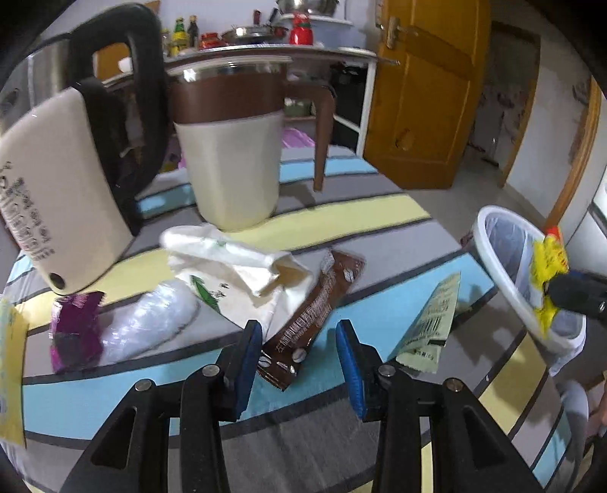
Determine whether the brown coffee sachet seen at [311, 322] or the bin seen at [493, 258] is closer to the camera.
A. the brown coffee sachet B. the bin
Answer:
A
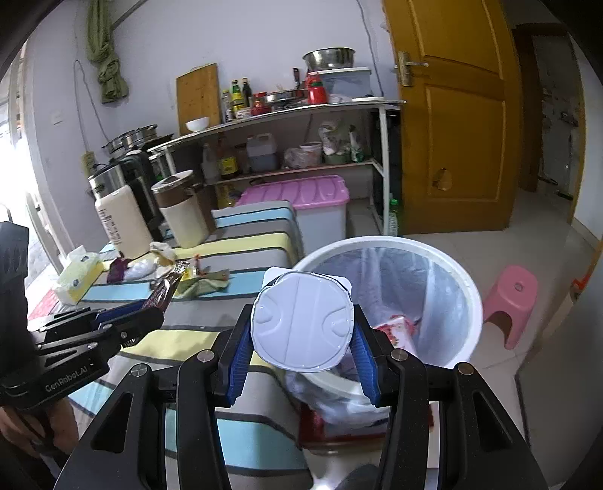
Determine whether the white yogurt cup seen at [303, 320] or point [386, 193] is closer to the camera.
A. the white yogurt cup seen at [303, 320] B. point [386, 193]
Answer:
A
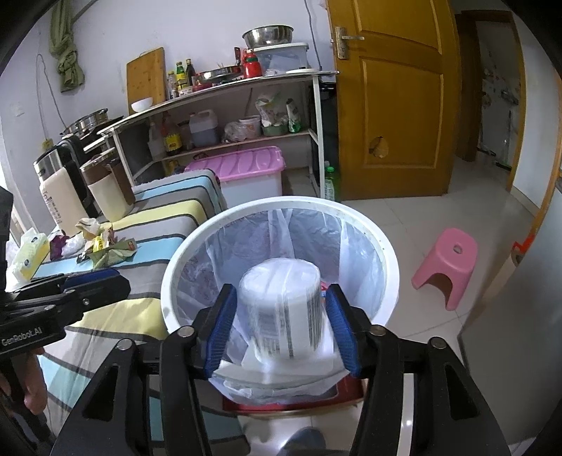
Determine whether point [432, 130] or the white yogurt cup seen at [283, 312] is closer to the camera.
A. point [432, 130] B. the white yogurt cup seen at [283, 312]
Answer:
B
